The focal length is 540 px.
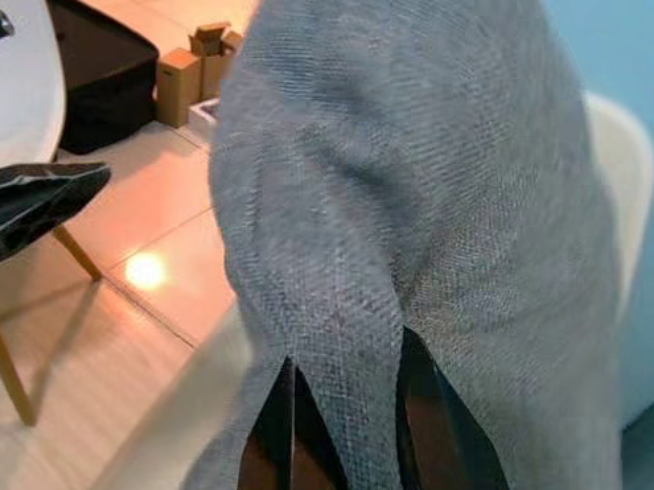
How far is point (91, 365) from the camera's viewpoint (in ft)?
3.071

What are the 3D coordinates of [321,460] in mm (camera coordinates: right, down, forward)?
(-1, 30, 73)

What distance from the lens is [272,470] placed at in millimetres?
72

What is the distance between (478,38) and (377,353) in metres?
0.079

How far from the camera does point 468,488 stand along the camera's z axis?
69mm

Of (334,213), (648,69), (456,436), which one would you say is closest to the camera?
(456,436)

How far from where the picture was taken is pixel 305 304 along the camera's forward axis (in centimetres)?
8.7

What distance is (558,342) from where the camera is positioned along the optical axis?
0.454 ft

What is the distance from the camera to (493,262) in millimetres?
123

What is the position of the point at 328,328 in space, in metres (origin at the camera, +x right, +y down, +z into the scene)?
(0.000, 0.013, 0.083)

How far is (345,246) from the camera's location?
94mm

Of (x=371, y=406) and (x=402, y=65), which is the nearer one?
(x=371, y=406)

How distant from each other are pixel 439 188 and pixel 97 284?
1085 mm

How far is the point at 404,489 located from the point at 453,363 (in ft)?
0.166

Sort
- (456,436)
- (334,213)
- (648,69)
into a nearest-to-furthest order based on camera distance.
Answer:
(456,436), (334,213), (648,69)

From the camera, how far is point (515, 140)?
0.124m

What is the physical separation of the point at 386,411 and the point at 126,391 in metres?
0.943

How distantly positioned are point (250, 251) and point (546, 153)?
0.080m

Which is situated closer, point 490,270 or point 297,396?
point 297,396

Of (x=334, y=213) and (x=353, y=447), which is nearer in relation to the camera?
(x=353, y=447)

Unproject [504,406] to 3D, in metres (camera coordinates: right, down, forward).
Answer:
(0.041, 0.037, 0.125)

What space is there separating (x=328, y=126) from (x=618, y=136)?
35.1 cm

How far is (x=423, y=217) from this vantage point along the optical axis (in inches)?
4.34
